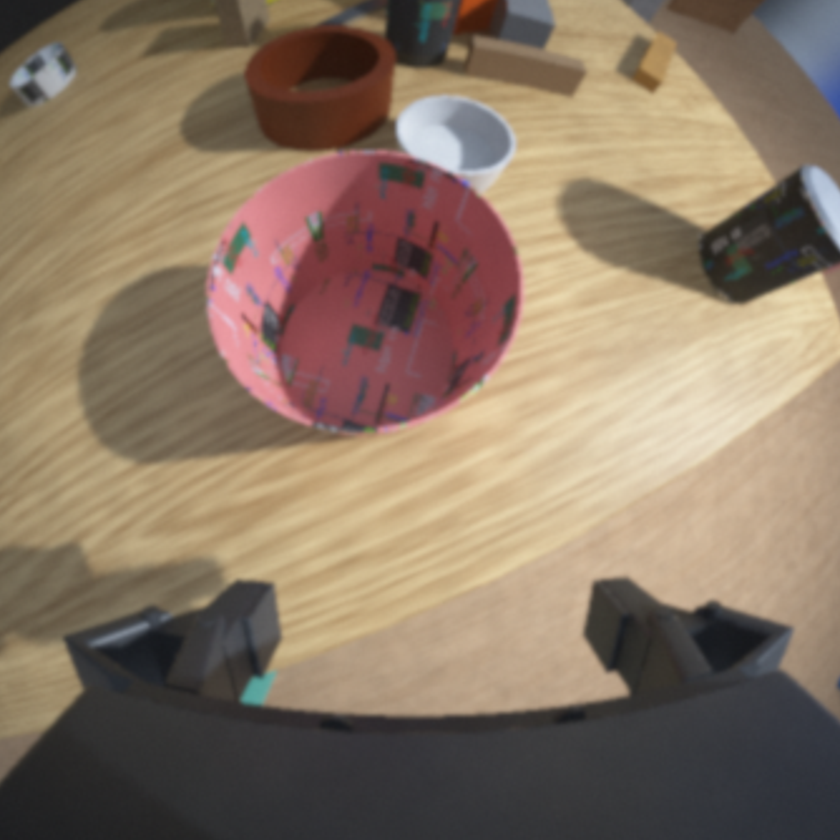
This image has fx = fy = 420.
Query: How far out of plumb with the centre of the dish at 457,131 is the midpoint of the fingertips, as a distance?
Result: roughly 0.241 meters
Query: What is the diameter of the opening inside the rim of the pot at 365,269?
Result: roughly 0.106 meters
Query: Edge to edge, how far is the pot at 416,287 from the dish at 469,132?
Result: roughly 0.057 meters
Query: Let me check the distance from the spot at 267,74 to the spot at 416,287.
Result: roughly 0.194 meters
